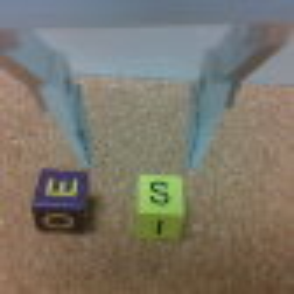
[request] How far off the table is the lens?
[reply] ~256 mm
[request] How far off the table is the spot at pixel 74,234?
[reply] ~0 mm
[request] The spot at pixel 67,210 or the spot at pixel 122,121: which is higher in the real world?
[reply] the spot at pixel 67,210
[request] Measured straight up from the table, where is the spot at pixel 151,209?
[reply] ~34 mm
